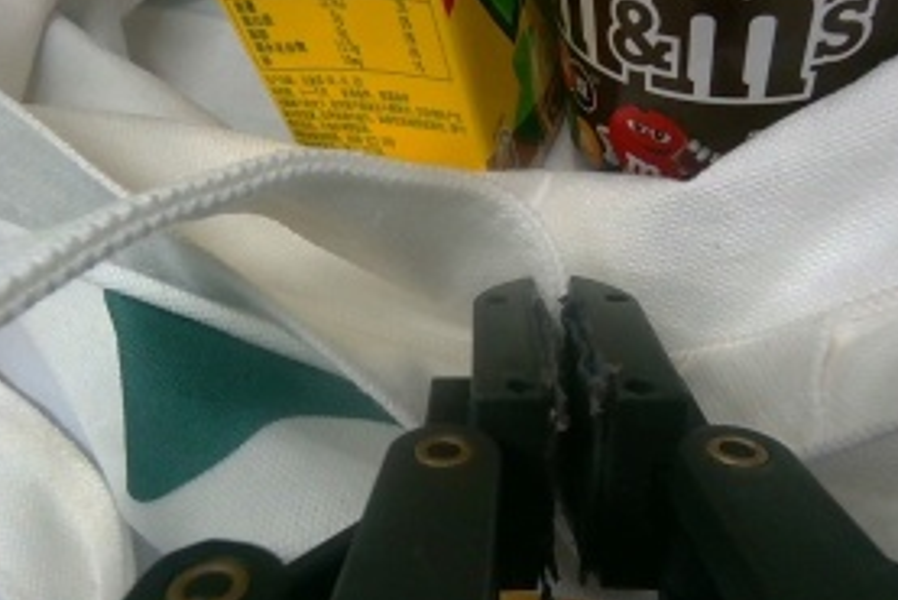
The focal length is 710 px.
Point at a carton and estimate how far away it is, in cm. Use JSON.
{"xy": [345, 34], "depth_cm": 11.0}
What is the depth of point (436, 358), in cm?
10.4
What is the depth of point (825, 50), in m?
0.096
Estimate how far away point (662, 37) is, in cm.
10.1
